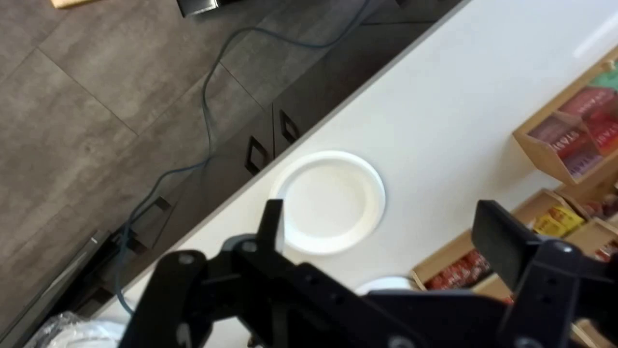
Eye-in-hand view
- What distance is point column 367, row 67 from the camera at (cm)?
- 89.2 centimetres
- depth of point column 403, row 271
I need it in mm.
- 782 millimetres
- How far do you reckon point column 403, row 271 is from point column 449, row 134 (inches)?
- 12.5 inches
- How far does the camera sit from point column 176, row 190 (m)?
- 1.474 metres
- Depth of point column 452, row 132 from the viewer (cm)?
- 66.3 centimetres
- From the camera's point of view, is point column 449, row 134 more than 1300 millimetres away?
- nope
